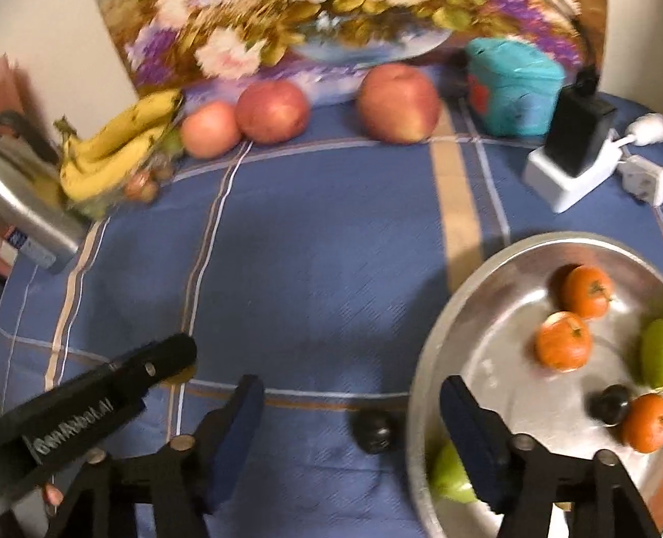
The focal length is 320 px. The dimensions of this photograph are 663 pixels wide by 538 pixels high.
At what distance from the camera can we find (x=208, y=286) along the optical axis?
24.4cm

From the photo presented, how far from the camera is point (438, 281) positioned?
0.198 metres

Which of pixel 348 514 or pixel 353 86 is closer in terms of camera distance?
pixel 348 514

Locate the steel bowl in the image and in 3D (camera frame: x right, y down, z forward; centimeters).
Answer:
(505, 275), at (10.4, 0.2, 16.9)

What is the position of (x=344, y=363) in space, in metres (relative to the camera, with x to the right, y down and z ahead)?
(0.008, 0.059, 0.189)

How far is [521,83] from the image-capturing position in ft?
0.656

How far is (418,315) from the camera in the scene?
19.1 centimetres

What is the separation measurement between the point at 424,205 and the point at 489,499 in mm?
207

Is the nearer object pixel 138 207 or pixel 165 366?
pixel 165 366

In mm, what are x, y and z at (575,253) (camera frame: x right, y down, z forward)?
(162, -15, 164)

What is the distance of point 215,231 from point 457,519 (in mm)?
284

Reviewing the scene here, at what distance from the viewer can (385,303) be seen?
0.658 feet

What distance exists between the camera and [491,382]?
0.531ft

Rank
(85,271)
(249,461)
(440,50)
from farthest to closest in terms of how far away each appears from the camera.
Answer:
(85,271), (440,50), (249,461)

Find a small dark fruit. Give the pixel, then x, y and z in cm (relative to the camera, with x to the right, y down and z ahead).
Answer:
(374, 432), at (2.2, 8.6, 14.8)

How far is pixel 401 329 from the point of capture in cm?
19.0

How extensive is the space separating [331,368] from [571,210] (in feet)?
0.764

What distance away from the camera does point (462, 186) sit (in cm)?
23.3

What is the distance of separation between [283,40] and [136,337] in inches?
13.23
